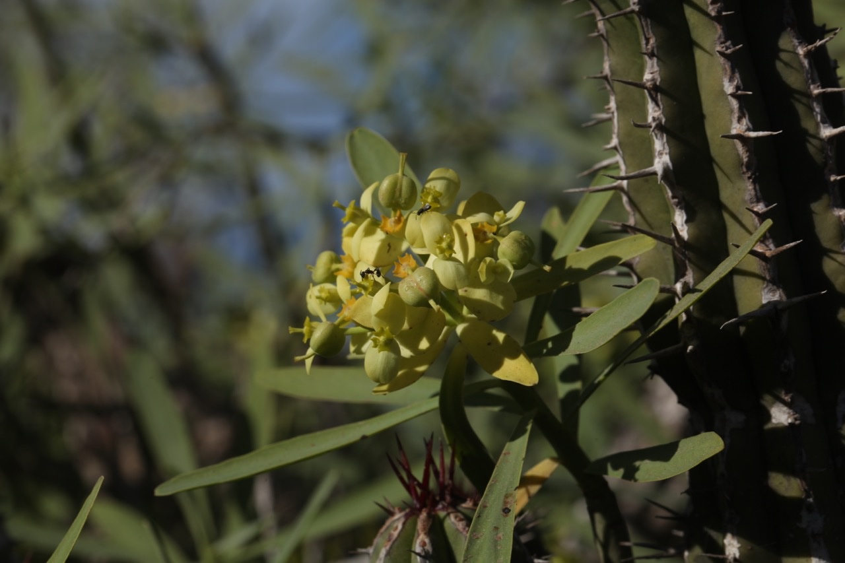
<question>Does the green narrow leaf seen at (302, 445) sit beyond the 20 centimetres mark from the camera? Answer in JSON.</question>
<answer>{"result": true}</answer>
<question>Does the thorn on cactus ridge seen at (771, 309) sit beyond the 32 centimetres mark from the camera? Answer in JSON.</question>
<answer>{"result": false}</answer>
<question>Does the yellow petal seen at (497, 352) sit beyond the 20 centimetres mark from the camera? Answer in JSON.</question>
<answer>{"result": true}</answer>
<question>Does the yellow-green flower cluster sit beyond the 14 centimetres mark from the camera? Answer in JSON.</question>
<answer>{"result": true}</answer>
<question>Does the green seed capsule seen at (398, 189) sit beyond the 10 centimetres mark from the camera? Answer in JSON.</question>
<answer>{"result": true}</answer>
